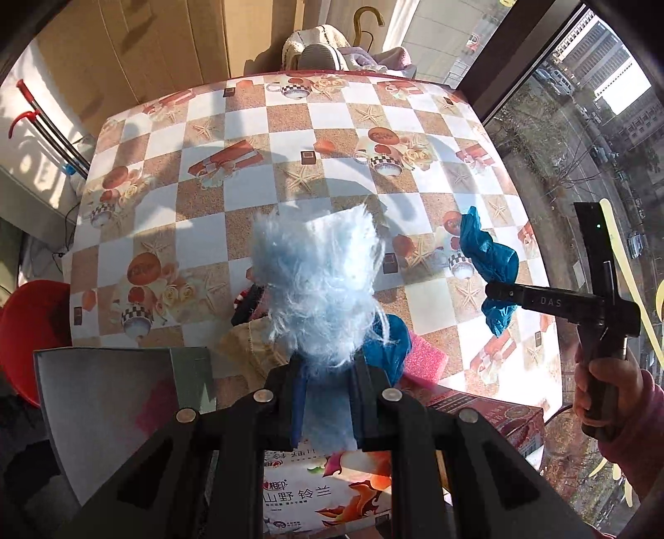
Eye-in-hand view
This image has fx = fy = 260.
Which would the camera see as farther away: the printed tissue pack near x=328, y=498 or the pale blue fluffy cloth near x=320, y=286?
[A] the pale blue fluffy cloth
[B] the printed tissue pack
B
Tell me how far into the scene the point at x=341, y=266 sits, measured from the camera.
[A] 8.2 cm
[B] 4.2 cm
A
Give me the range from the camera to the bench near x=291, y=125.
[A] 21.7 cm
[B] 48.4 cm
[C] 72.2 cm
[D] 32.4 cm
D
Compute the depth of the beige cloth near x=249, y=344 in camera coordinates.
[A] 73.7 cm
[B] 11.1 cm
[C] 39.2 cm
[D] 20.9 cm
D
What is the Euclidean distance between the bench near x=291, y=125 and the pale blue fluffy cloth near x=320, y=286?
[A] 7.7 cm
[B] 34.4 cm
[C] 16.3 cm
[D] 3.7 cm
B
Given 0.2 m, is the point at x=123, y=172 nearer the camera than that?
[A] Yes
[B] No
B
